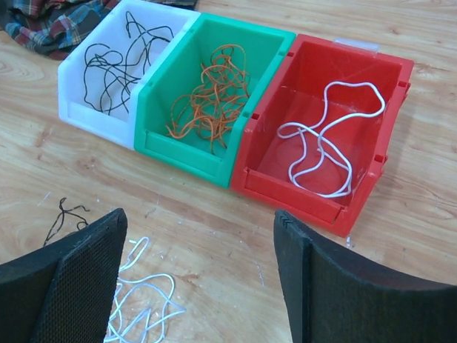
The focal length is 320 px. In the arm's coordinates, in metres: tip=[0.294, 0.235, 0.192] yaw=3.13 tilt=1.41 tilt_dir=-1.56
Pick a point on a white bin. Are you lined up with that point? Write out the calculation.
White bin: at (99, 120)
Where the gripper would land if lowered straight down: (232, 293)
Gap right in the picture ≈ -0.148 m
Gap up in the picture ≈ 0.190 m
Picture right, in the arm's axes = (cos(yaw), sin(yaw)) = (cos(3.13), sin(3.13)) = (-1.000, 0.012)
Picture up, in the arm's axes = (-sin(yaw), cos(yaw)) = (-0.012, -1.000)
Move = gap right × picture right + gap up × picture up = -0.148 × (-1.000, 0.012) + 0.190 × (-0.012, -1.000) = (0.146, -0.192) m
New position = tip + move = (0.294, 0.235) + (0.146, -0.192) = (0.440, 0.043) m
Distance to move = √(0.146² + (-0.192)²) = 0.241 m
Lined up (within 0.02 m)? 0.241 ≥ 0.02, so no
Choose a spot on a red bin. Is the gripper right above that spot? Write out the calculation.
Red bin: at (321, 62)
Where the gripper would land if lowered straight down: (232, 293)
Gap right in the picture ≈ 0.111 m
Gap up in the picture ≈ 0.227 m
Picture right, in the arm's axes = (cos(yaw), sin(yaw)) = (cos(3.13), sin(3.13)) = (-1.000, 0.012)
Picture up, in the arm's axes = (-sin(yaw), cos(yaw)) = (-0.012, -1.000)
Move = gap right × picture right + gap up × picture up = 0.111 × (-1.000, 0.012) + 0.227 × (-0.012, -1.000) = (-0.114, -0.226) m
New position = tip + move = (0.294, 0.235) + (-0.114, -0.226) = (0.180, 0.009) m
Distance to move = √((-0.114)² + (-0.226)²) = 0.253 m
Lined up (within 0.02 m)? 0.253 ≥ 0.02, so no
